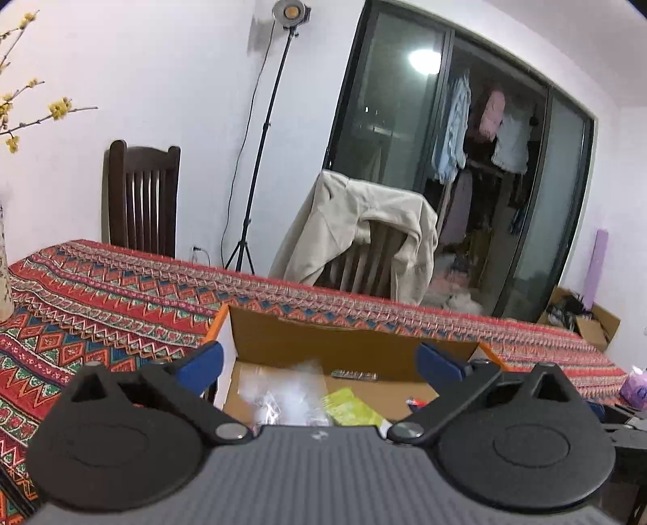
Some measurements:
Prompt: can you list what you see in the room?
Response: there's a table with a red patterned cloth, an open box with some packets in it, two wooden chairs, a cream garment over one chair, a tripod lamp, a yellow-flowered branch, and a closet with hanging clothes.

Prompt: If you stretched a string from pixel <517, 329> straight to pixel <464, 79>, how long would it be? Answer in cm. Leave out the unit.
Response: 244.0

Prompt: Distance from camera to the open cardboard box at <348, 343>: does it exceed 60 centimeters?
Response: No.

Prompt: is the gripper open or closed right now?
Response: it's open

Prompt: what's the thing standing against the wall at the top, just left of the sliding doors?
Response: a lamp on a black tripod stand

